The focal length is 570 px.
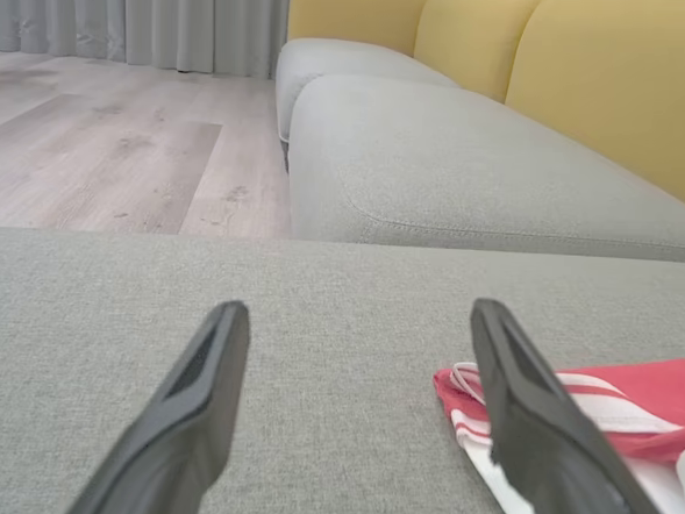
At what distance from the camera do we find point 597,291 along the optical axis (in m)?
0.41

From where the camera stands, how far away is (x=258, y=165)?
1.90 metres

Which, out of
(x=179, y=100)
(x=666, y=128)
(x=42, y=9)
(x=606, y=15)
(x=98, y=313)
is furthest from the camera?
(x=42, y=9)

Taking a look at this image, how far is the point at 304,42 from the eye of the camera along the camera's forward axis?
241.9 centimetres

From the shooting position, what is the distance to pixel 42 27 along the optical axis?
3358 millimetres

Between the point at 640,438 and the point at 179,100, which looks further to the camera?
the point at 179,100

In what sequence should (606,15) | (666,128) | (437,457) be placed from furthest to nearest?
(606,15) → (666,128) → (437,457)

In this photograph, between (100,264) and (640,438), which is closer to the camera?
(640,438)

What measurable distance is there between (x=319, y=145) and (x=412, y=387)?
2.406 ft

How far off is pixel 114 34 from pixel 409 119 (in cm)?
302.6

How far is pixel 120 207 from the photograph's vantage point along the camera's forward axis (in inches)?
56.10

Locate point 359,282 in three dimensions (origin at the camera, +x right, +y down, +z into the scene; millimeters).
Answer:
(12, 18, 383)

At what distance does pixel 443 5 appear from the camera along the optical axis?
7.776 ft

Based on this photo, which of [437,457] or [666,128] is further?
[666,128]

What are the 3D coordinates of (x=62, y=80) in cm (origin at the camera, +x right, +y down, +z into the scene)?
(-133.7, -83.9, 274.2)

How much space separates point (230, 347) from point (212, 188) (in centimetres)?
160.5

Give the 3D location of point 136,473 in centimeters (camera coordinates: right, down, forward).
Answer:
(-2.4, 2.6, 6.7)

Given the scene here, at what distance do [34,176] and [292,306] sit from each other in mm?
1471

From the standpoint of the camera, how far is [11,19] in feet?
10.87

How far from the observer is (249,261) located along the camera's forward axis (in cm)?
40.3

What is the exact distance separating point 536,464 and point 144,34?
381.3 cm

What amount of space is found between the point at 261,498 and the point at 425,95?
1.16m

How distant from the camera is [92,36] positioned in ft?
11.20
